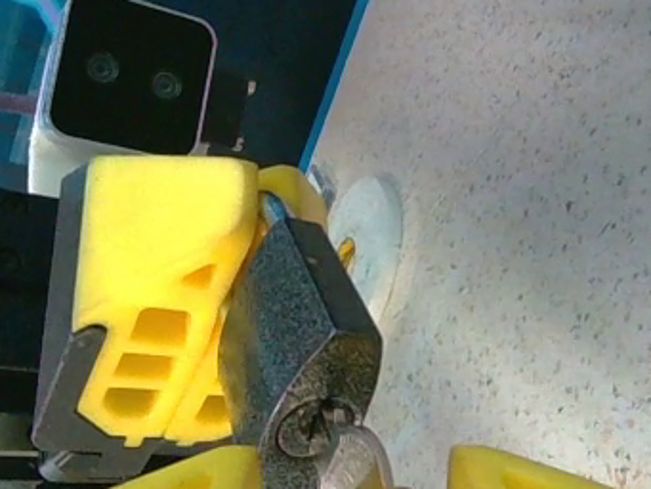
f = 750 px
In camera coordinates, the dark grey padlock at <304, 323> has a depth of 10cm.
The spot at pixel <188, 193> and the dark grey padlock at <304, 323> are 4cm apart.
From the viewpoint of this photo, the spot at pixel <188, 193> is 13cm away.
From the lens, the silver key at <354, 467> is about 10cm away.
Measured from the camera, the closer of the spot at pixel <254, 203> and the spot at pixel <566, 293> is the spot at pixel <254, 203>.
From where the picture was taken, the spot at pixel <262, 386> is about 10cm away.
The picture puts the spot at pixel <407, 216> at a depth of 41cm.
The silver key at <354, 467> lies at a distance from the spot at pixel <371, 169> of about 40cm.
